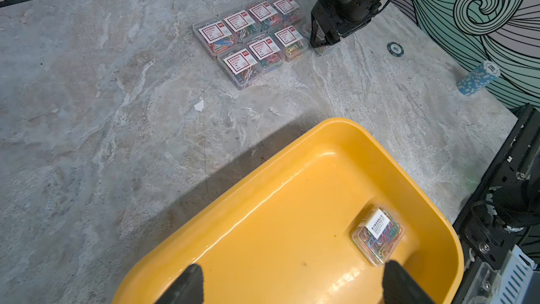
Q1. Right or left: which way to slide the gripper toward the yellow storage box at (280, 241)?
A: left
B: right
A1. A

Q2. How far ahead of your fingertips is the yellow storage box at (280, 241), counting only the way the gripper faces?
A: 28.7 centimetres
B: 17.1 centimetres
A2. B

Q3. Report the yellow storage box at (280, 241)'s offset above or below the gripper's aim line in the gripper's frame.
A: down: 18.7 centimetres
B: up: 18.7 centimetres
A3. A

